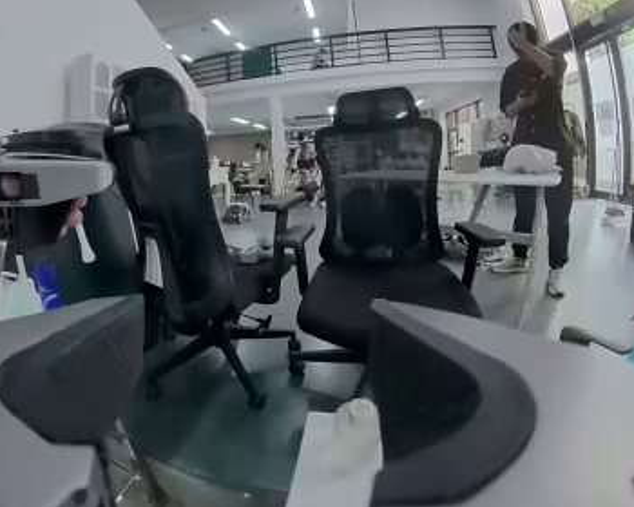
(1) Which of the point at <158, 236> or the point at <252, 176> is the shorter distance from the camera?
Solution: point at <158, 236>
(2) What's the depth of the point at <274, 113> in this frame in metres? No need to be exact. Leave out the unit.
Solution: 5.4
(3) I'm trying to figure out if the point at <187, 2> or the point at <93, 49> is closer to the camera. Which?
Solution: point at <93, 49>
